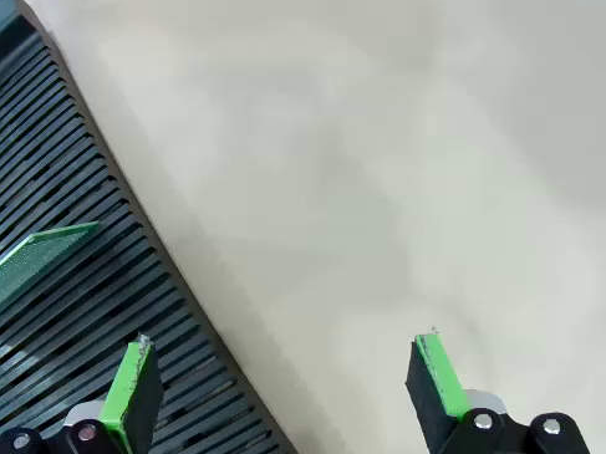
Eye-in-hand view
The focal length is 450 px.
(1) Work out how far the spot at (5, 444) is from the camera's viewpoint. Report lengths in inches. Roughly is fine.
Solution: 3 inches
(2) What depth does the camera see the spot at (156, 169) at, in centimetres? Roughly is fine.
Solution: 25 centimetres
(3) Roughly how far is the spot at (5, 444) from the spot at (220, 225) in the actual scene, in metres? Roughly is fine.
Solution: 0.18 metres
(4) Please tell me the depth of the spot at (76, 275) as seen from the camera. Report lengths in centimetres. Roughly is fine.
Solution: 22 centimetres
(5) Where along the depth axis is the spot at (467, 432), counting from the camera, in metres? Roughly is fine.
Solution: 0.09 metres
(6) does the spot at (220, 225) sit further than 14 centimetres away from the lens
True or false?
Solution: True
